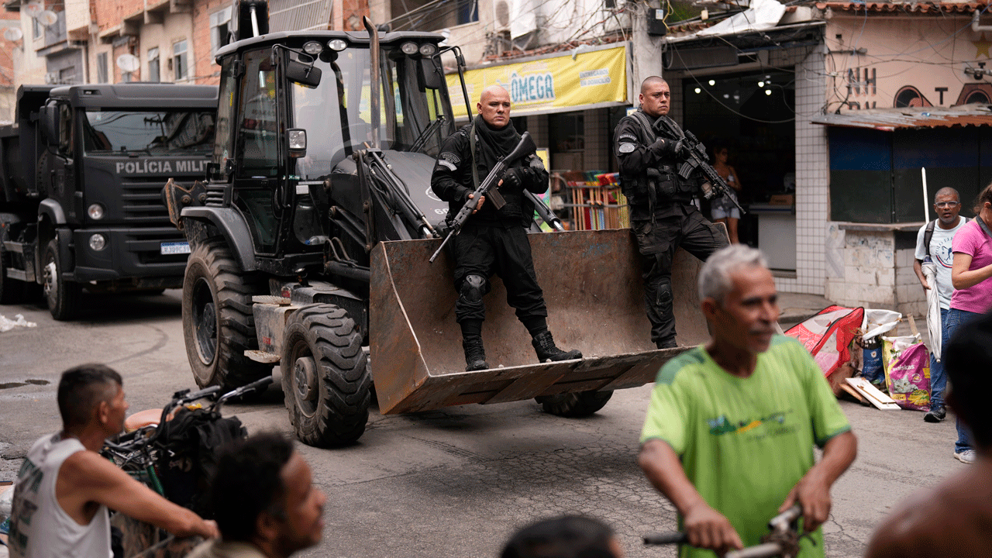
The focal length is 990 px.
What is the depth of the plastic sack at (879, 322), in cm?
810.2
